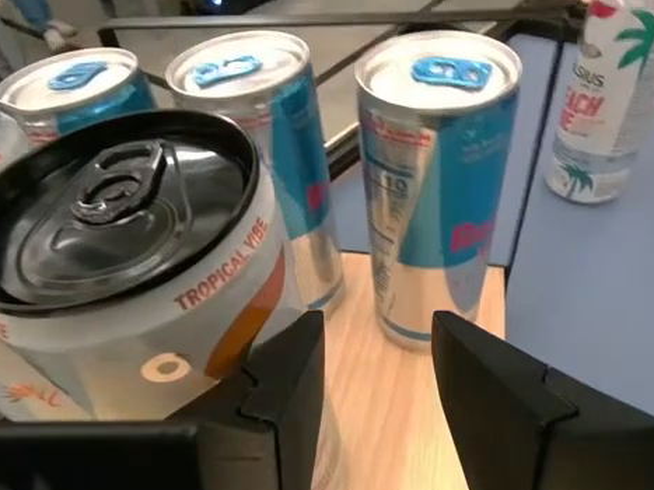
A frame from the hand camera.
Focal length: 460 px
Q1. Given 37 centimeters, is pixel (583,300) nearer the camera than that?
A1. Yep

Q2. From the camera's point of view, which is nearer: pixel (633,268) or pixel (401,56)? Use a full sentence.
A2. Between pixel (401,56) and pixel (633,268), the nearer to the camera turns out to be pixel (401,56).

Q3. distance between pixel (583,300) and pixel (122,80)? Round it. Use a full sentence.
A3. The 3D distance between pixel (583,300) and pixel (122,80) comes to 29 centimeters.

Q4. Determine whether pixel (224,226) is located at a distance greater than 20 centimeters from the camera.
A4. Nope

Q5. From where this photo was taken, how far away is pixel (584,249)? Round it. Use a full sentence.
A5. The image puts pixel (584,249) at a depth of 32 centimeters.

Q6. Depth-wise, which is further back, pixel (122,80) or pixel (593,160)? Use a full sentence.
A6. Between pixel (122,80) and pixel (593,160), the greater distance from the camera belongs to pixel (593,160).

Q7. what is distance between pixel (633,268) and pixel (401,56)
Round it. Use a full sentence.
A7. A string stretched from pixel (633,268) to pixel (401,56) would measure 25 centimeters.

